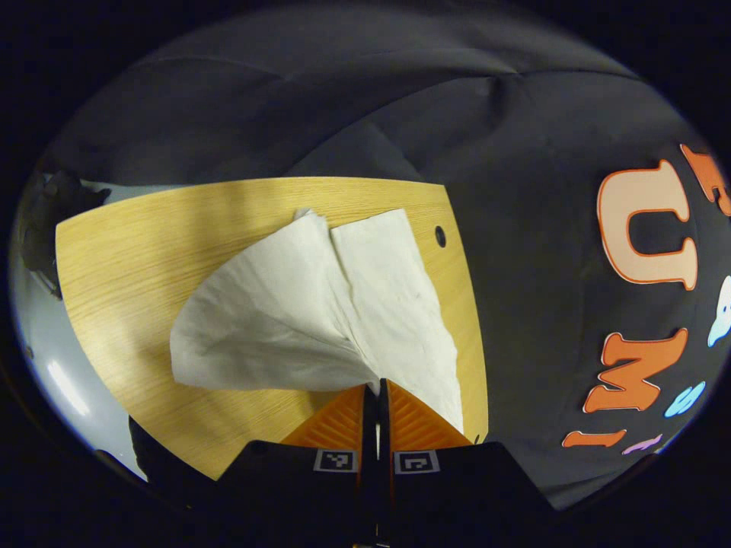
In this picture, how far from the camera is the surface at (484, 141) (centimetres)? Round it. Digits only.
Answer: 46
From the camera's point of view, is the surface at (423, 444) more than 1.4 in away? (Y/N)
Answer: Y
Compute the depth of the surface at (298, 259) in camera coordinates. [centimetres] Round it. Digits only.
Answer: 24
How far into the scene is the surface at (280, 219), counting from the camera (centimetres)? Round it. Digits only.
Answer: 25
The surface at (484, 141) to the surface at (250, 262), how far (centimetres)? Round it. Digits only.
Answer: 59
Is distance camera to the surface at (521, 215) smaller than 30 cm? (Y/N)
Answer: N
